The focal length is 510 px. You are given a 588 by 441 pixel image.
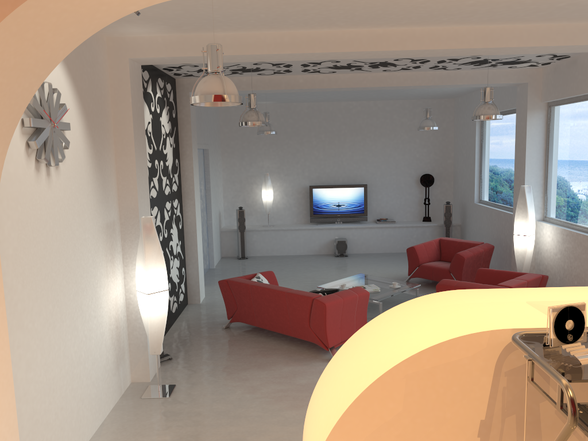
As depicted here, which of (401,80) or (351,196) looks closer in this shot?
(401,80)

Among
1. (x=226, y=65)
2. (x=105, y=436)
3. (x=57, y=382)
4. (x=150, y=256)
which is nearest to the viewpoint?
(x=57, y=382)

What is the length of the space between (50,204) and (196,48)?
212 cm

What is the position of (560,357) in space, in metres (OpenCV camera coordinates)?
(0.79, 0.41, 1.51)

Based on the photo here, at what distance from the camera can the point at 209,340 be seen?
6501 millimetres

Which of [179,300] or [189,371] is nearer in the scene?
[189,371]

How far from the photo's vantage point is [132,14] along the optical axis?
13.6ft

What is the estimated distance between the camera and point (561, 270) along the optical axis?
721cm

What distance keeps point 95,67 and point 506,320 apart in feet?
13.7

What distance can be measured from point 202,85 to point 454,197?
967 centimetres

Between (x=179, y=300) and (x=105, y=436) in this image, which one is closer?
(x=105, y=436)

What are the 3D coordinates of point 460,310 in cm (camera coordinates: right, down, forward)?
(64, 35, 197)

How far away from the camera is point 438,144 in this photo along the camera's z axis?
12019mm

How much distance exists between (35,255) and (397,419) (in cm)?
276

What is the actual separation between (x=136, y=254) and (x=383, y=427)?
154 inches

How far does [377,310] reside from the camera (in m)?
7.50

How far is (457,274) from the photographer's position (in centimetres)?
819

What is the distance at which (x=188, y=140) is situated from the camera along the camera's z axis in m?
7.80

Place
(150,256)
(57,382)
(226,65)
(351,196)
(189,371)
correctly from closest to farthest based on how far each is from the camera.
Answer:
1. (57,382)
2. (150,256)
3. (189,371)
4. (226,65)
5. (351,196)

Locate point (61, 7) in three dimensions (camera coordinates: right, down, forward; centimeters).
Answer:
(-81, -74, 177)

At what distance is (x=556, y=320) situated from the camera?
1520 millimetres

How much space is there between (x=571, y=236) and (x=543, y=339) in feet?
19.8

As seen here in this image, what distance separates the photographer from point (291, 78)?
766cm
